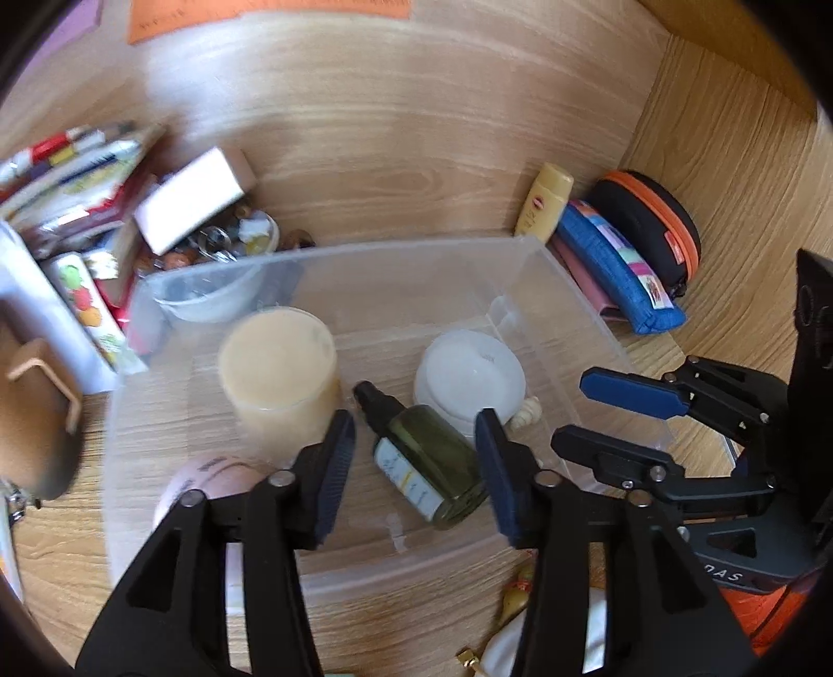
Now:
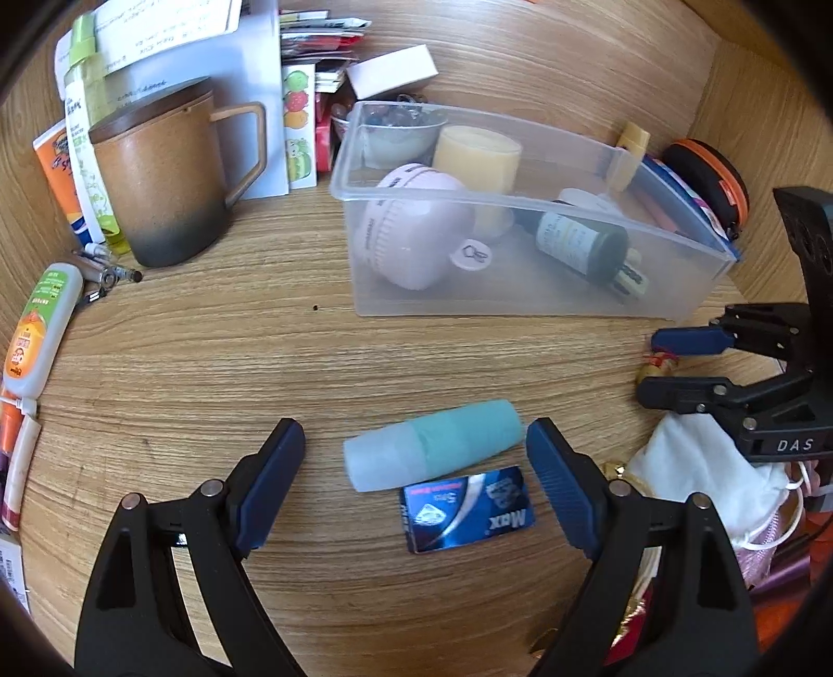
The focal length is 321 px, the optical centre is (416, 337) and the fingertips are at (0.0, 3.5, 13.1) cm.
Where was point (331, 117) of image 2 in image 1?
[136, 285]
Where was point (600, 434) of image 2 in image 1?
[452, 664]
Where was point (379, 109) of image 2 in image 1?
[169, 282]
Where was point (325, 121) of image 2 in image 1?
[129, 297]
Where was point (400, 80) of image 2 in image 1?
[196, 216]
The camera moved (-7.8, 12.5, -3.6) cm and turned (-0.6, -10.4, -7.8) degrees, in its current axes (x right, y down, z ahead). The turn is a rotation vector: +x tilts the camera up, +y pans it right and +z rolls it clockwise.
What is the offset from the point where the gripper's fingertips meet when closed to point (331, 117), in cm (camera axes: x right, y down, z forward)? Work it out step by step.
In image 1: (136, 285)
Lens distortion: too large to triangulate
Estimated depth ≈ 21.5 cm
Right of the camera ≈ -7.1 cm
Down from the camera ≈ -18.3 cm
Offset = (right, down, depth) − fingertips = (-7.1, -18.3, 21.5) − (0.0, 3.5, 13.1) = (-7.1, -21.8, 8.4) cm
Would the fingertips close on that exact spot? no
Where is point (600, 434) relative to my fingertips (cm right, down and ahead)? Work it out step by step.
In image 1: (452, 664)
Lens distortion: too large to triangulate
Estimated depth ≈ 13.6 cm
Right of the camera ≈ 9.2 cm
Down from the camera ≈ 4.9 cm
Offset = (right, down, depth) − fingertips = (9.2, 4.9, 13.6) − (0.0, 3.5, 13.1) = (9.2, 1.4, 0.5) cm
Would the fingertips close on that exact spot? no
